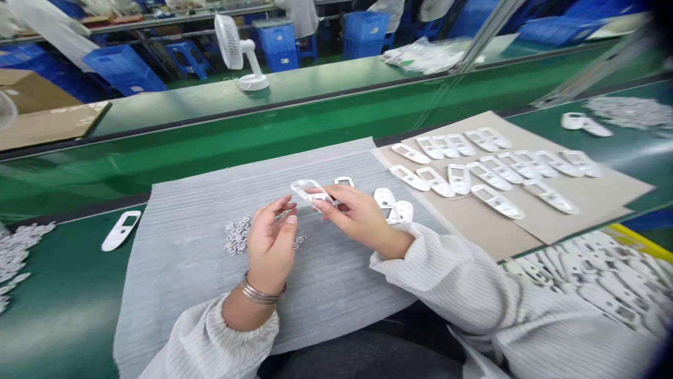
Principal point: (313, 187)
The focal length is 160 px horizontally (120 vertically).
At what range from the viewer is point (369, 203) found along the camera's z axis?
0.195 metres

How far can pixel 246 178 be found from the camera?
1.210ft

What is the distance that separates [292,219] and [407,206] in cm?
23.0

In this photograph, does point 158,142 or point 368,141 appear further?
point 158,142

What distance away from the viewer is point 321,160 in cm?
39.5

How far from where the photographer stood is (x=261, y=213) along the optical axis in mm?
208

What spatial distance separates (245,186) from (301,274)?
0.244 meters

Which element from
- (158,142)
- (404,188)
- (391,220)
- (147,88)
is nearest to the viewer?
(391,220)

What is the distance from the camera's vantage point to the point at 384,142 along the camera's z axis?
41.6 centimetres

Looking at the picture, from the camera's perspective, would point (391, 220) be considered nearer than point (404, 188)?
Yes

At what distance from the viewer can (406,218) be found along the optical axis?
11.84 inches

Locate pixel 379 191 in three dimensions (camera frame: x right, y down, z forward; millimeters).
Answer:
(135, 11, 336)

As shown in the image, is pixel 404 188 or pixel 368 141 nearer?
pixel 404 188

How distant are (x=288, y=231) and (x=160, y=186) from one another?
346 mm

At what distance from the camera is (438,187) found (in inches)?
13.19

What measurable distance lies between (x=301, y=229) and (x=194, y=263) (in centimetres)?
19.0

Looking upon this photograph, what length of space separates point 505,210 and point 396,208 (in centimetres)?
19.7

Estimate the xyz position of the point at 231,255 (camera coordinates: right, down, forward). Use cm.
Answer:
(-14.1, 15.6, 27.9)

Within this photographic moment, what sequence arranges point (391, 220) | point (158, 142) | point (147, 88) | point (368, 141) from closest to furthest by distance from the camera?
point (391, 220) < point (368, 141) < point (158, 142) < point (147, 88)

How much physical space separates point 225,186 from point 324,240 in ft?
0.843

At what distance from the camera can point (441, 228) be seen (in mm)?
289

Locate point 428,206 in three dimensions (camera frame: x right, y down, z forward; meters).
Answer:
(0.219, 0.048, 0.314)

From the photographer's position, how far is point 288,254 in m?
0.182
